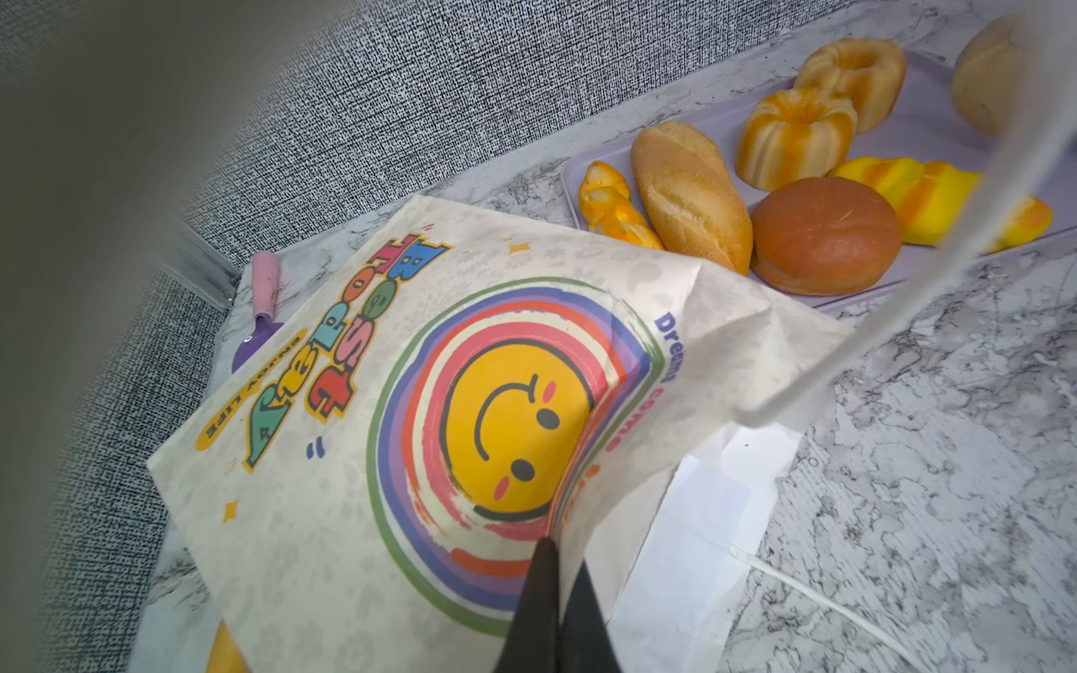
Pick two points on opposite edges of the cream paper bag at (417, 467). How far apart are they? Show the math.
Actual span ≈ 20.2 cm
Opposite edges: (236, 639), (648, 249)
Apparent span = sqrt((648 - 236)^2 + (639 - 249)^2) = 567 px
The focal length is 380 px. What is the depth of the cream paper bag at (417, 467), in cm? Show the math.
Depth = focal length * actual span / apparent span = 380 * 20.2 / 567 = 13.5 cm
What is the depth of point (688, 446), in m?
0.09
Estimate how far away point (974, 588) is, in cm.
18.1
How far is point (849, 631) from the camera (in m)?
0.18
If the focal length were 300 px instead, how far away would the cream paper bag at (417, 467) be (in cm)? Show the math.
Depth = focal length * actual span / apparent span = 300 * 20.2 / 567 = 10.7 cm
